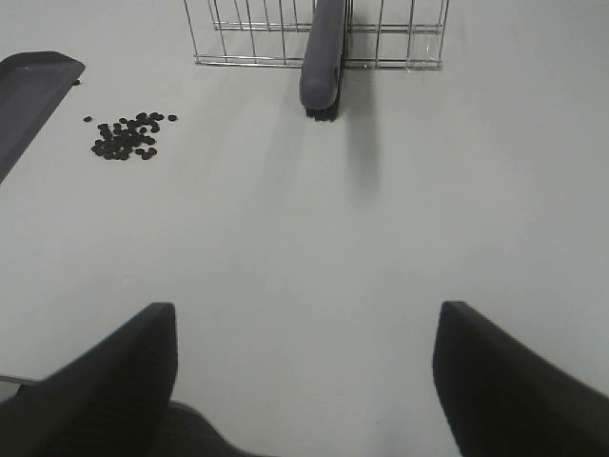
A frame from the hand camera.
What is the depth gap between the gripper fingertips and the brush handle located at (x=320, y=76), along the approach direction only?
roughly 255 millimeters
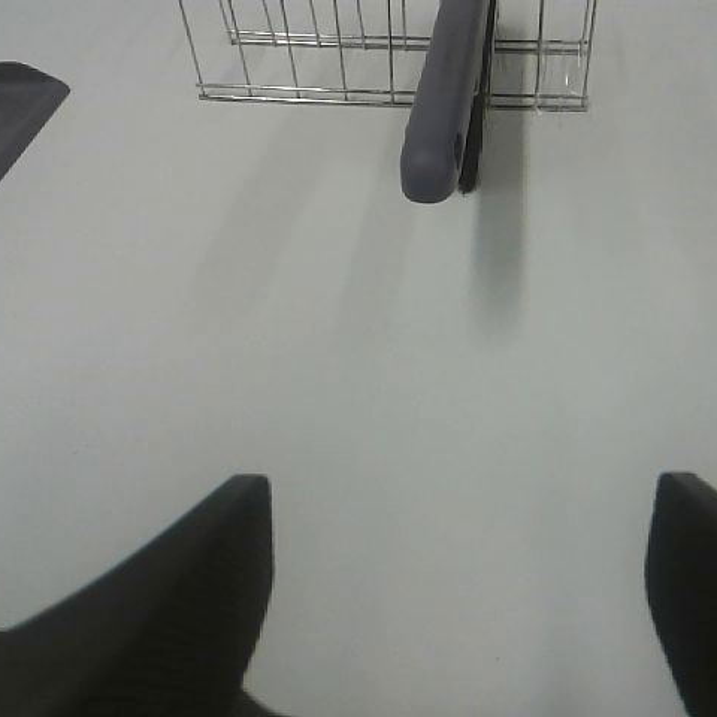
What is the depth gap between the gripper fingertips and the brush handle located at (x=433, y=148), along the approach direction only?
roughly 250 millimeters
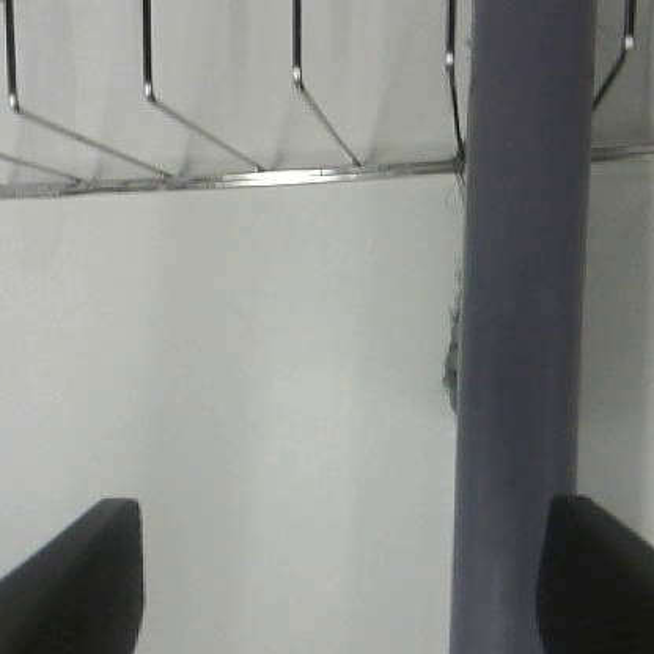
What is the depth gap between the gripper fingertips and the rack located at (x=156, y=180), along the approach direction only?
roughly 219 millimeters
